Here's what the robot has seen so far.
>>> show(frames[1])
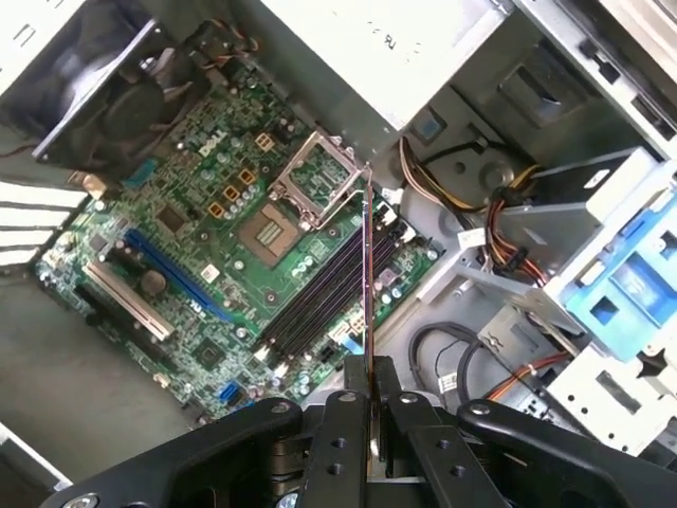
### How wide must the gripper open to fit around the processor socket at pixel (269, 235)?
4.0 centimetres wide.

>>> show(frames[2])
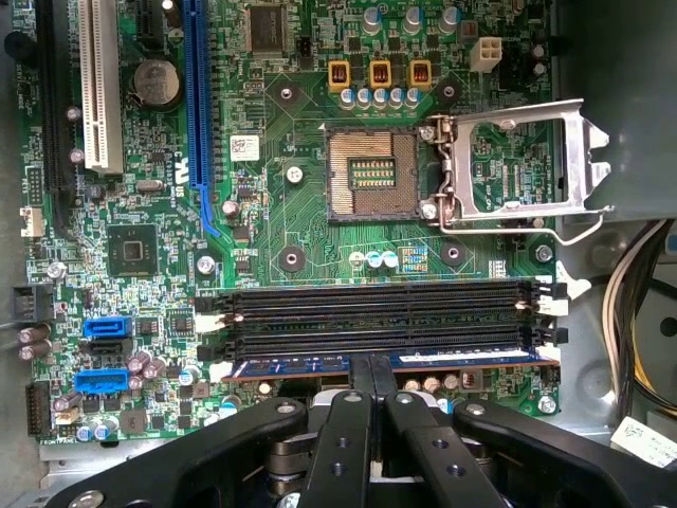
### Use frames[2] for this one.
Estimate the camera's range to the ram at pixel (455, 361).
17.5 centimetres, roughly.

